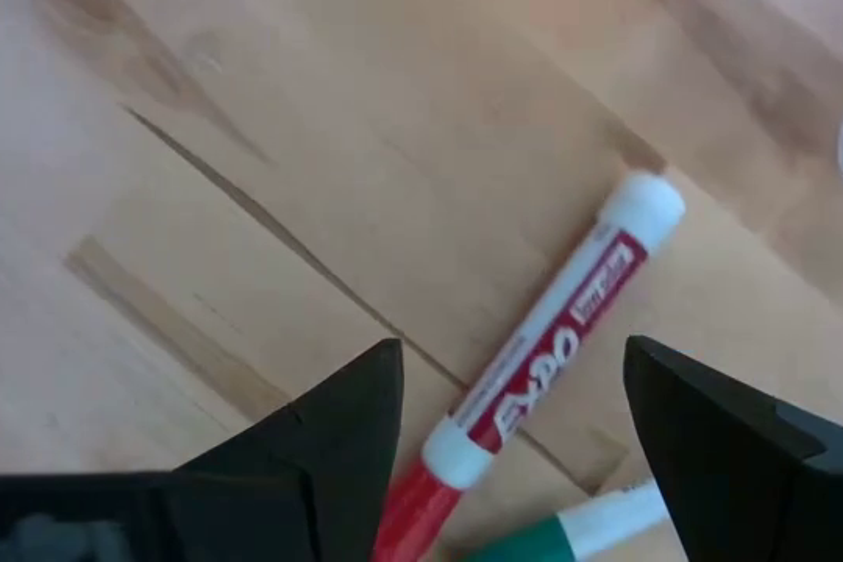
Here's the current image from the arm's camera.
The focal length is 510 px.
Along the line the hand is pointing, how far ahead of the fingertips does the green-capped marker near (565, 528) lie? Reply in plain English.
Estimated 0.5 cm.
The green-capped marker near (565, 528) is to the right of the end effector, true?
Yes.
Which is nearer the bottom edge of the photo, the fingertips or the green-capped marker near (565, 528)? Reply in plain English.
The green-capped marker near (565, 528) is nearer the bottom of the photo than the fingertips.
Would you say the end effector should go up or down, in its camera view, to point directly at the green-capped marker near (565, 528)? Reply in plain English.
Looks like down.
